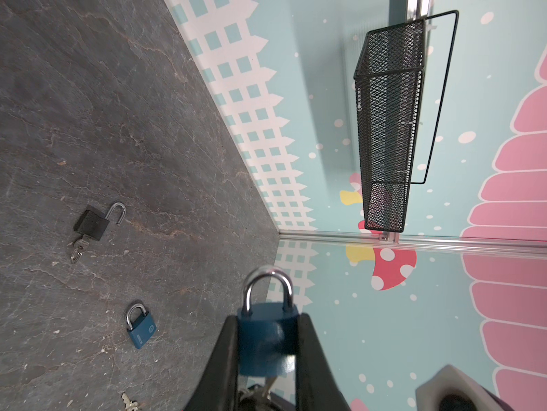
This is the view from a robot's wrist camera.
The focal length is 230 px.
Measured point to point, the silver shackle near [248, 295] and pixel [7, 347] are 31.5 centimeters apart.
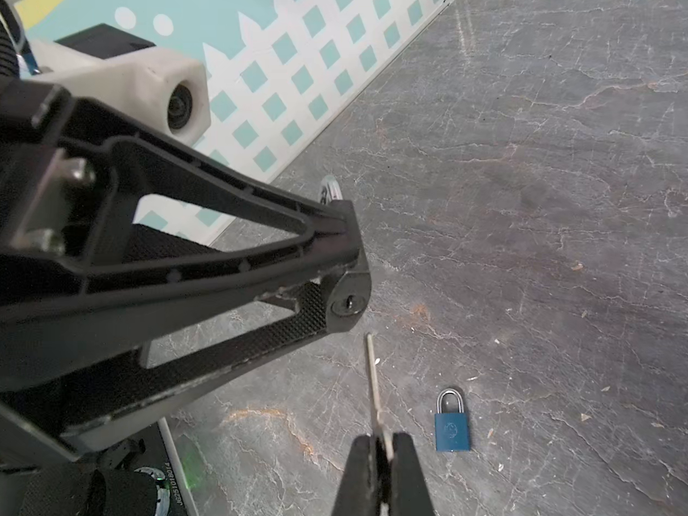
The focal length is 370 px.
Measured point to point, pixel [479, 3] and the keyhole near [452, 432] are 56.9 centimeters apart.
